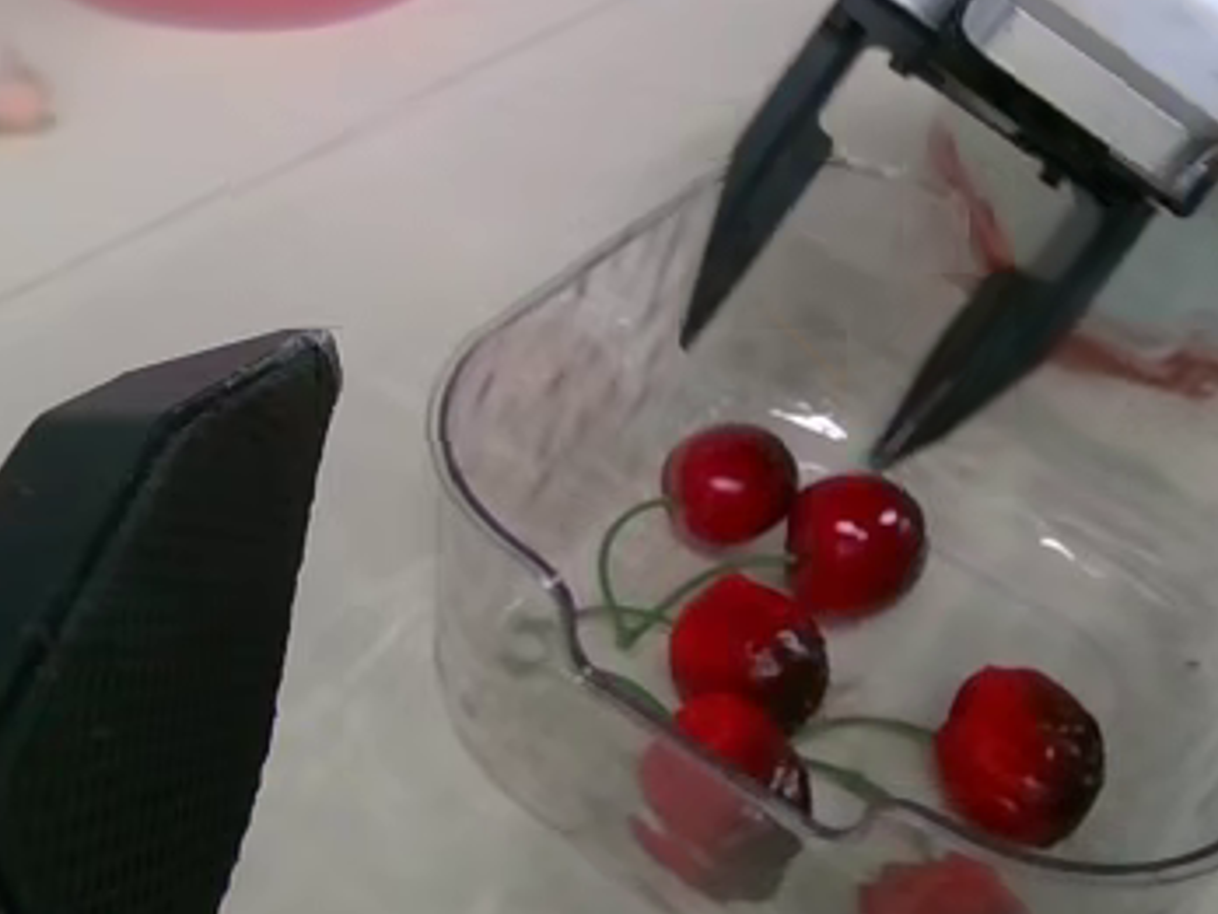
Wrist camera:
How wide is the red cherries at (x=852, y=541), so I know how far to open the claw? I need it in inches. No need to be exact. 1
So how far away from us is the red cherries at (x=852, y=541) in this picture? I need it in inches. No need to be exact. 11
